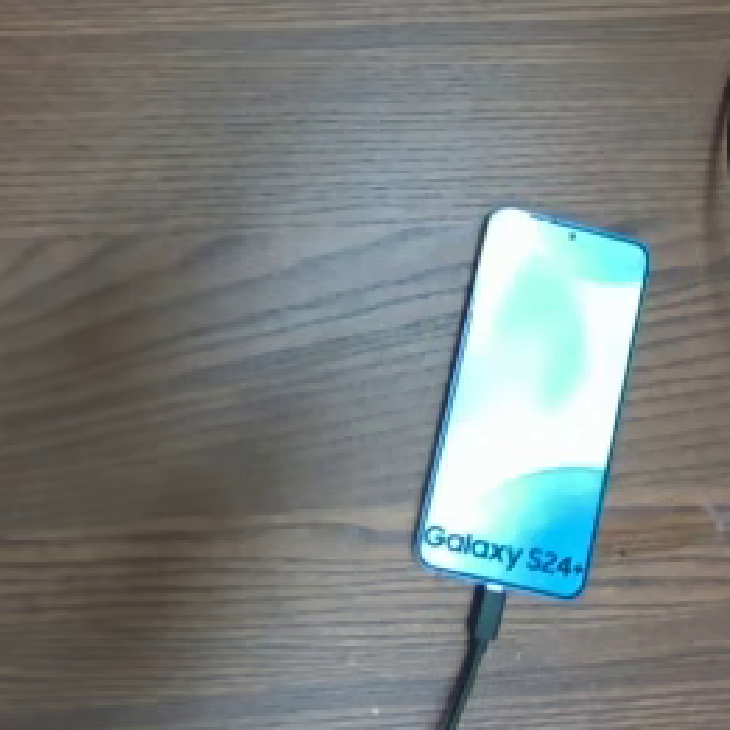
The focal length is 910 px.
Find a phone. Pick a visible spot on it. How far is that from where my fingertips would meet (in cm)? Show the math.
Where the fingertips would meet: at (329, 556), depth: about 9.5 cm
Phone: at (544, 362), depth: about 39.5 cm
Forward = object depth - fingertip depth = 39.5 - 9.5 = 30.0 cm
Right of the fingertips: about 9.0 cm
Down from the fingertips: about 2.2 cm
Straight-line distance = sqrt(forward^2 + right^2 + down^2) = sqrt(30.0^2 + 9.0^2 + 2.2^2) = 31.4 cm
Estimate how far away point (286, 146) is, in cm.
40.3
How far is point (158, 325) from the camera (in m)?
0.389
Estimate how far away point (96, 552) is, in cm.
37.6
